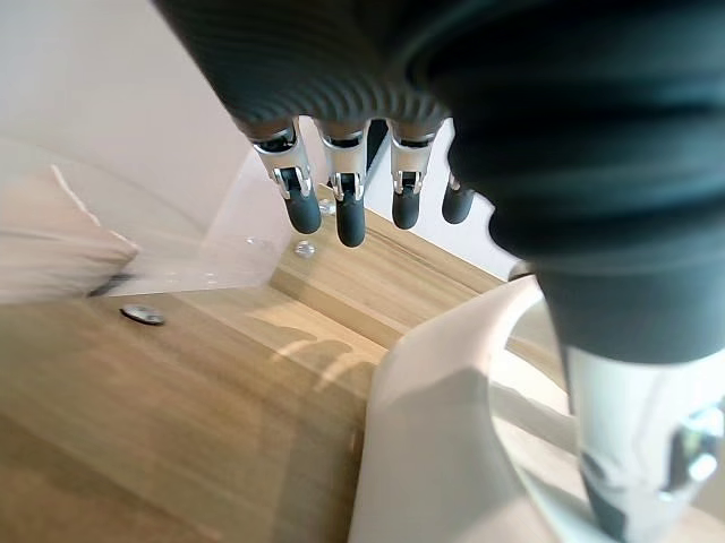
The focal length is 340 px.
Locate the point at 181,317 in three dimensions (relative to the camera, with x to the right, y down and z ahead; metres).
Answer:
(-0.063, 0.012, 0.112)

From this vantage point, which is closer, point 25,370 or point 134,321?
point 25,370

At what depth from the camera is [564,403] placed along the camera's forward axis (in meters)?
0.171

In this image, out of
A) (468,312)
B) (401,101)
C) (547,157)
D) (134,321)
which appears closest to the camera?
(547,157)

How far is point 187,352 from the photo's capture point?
97 mm

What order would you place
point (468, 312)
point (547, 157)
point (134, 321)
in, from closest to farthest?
point (547, 157), point (134, 321), point (468, 312)

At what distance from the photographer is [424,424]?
86 millimetres

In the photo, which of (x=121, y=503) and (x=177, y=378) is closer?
(x=121, y=503)

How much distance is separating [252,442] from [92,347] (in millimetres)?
45

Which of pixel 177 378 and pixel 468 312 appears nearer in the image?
pixel 177 378

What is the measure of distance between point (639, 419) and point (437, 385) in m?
0.044

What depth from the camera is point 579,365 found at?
0.068 meters

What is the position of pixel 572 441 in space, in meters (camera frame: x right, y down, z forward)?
(0.078, 0.063, 0.133)

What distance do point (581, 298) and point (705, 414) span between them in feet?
0.120

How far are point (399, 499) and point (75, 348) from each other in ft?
0.263

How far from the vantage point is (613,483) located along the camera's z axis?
0.273 ft

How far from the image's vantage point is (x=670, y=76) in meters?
0.039

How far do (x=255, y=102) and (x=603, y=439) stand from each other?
0.107m

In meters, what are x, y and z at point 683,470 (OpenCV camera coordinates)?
(0.067, 0.041, 0.073)

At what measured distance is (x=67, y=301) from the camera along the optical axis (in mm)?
92

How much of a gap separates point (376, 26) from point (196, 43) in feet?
0.109

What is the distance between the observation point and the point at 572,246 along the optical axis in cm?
5.1

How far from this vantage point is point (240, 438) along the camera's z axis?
76 mm
